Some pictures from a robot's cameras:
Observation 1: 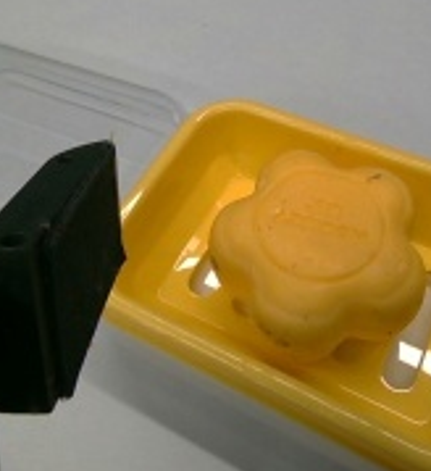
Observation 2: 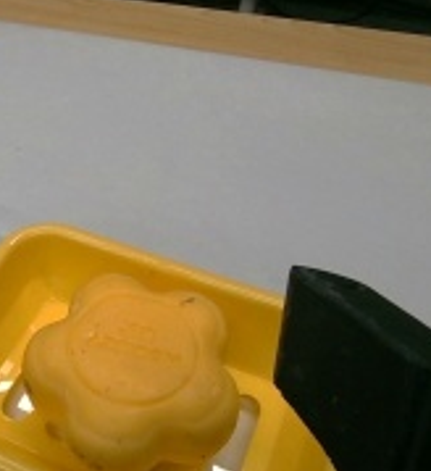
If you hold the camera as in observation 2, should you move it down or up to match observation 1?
Down
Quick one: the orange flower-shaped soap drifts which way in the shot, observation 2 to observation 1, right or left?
Right
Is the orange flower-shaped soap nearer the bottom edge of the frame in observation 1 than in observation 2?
No
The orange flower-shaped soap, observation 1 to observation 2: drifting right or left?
Left
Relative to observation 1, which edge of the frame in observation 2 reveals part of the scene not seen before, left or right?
Right
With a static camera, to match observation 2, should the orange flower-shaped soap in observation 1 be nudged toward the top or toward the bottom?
Toward the bottom
